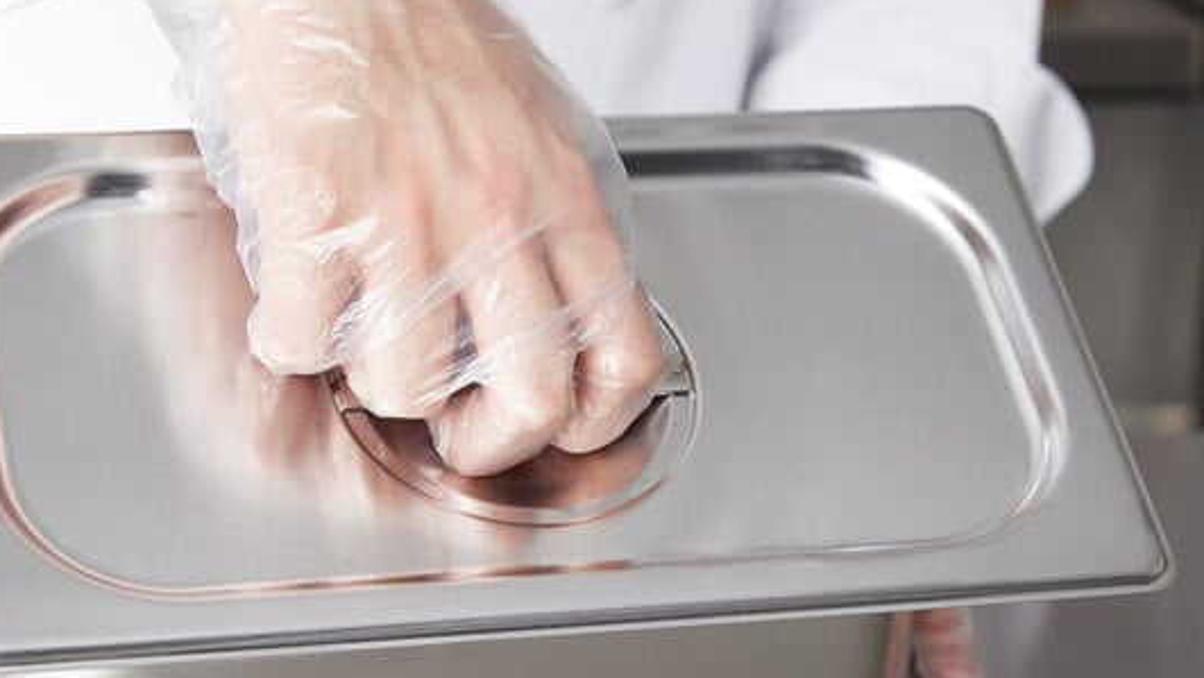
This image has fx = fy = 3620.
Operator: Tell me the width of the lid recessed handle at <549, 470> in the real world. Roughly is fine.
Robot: Maybe 7 cm.
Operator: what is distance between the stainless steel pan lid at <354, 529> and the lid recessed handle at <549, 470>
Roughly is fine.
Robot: They're about 6 cm apart.
